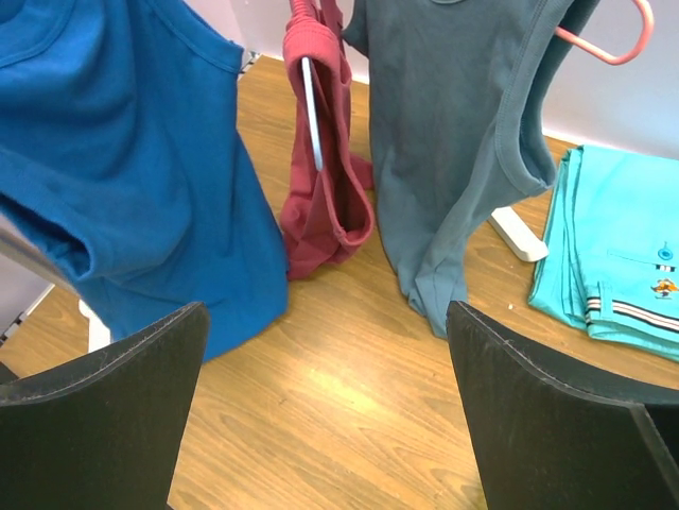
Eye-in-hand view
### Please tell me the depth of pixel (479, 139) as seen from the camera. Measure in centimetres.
Relative to the camera, pixel (479, 139) sits at a depth of 39.0 cm.

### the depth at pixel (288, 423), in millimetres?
The camera is separated from pixel (288, 423) by 506 mm.

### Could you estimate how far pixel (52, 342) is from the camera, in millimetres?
Pixel (52, 342) has a depth from the camera of 610 mm.

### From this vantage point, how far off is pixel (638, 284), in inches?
The estimated depth of pixel (638, 284) from the camera is 19.4 in.

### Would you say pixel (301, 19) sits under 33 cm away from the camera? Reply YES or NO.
YES

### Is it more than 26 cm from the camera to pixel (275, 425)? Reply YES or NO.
YES

